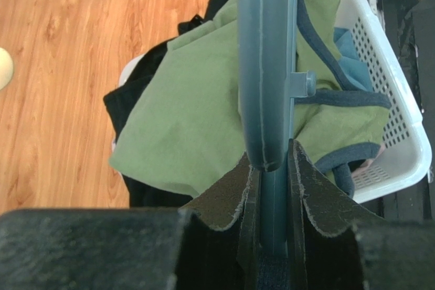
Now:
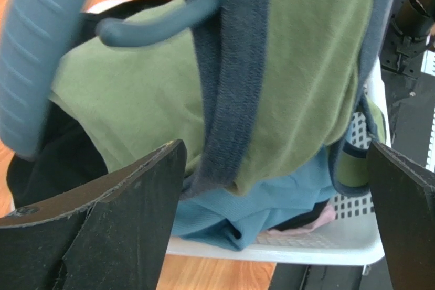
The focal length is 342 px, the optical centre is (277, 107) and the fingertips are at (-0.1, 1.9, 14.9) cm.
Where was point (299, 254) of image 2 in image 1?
[372, 191]
